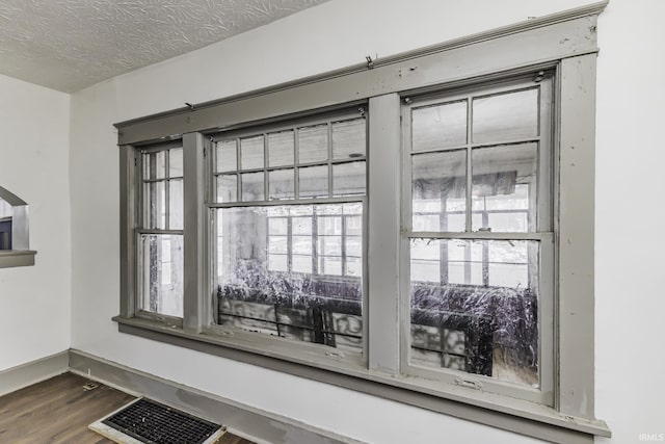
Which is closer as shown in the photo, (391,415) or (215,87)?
(391,415)

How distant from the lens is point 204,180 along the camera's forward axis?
7.39 ft

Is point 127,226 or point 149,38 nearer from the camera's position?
point 149,38

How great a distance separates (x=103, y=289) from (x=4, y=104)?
173cm

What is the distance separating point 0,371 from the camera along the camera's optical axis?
99.7 inches

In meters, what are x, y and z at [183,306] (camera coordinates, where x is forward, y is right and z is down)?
(2.33, -1.13, 0.64)

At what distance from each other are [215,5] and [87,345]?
3.06 metres

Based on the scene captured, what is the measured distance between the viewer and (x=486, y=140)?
4.99ft

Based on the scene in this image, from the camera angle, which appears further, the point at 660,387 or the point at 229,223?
the point at 229,223

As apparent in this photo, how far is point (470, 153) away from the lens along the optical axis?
5.04 ft

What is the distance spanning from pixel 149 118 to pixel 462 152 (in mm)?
2303

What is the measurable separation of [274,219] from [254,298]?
22.9 inches

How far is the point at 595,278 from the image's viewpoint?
4.20 feet

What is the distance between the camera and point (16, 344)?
8.66ft

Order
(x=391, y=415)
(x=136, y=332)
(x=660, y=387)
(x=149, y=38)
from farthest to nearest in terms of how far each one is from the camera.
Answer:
1. (x=136, y=332)
2. (x=149, y=38)
3. (x=391, y=415)
4. (x=660, y=387)

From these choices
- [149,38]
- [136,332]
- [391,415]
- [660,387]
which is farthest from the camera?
[136,332]

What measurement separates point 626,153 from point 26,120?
4154 mm

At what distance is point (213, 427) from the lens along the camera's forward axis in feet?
6.75

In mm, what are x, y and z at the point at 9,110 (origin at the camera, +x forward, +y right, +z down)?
(2592, -2712, -934)

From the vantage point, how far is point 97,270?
278cm

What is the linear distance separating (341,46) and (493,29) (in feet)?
2.50

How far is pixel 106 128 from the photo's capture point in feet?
8.86

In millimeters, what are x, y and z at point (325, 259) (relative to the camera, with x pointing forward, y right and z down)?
(1938, -42, 235)
